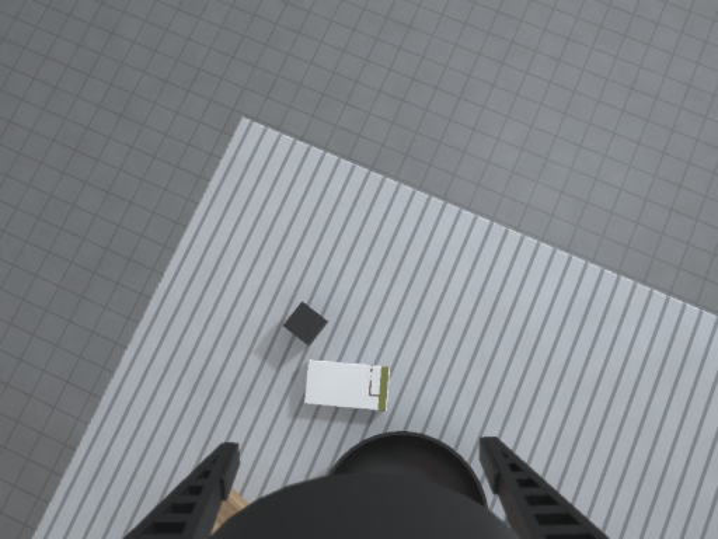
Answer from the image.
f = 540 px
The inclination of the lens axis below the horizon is 81 degrees.
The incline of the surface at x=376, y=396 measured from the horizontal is 0 degrees.
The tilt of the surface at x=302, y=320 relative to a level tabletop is 0 degrees.
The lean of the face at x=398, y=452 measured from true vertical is 54 degrees.
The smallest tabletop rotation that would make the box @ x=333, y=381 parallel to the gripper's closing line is 6 degrees.
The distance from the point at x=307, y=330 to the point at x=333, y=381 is 5 cm.
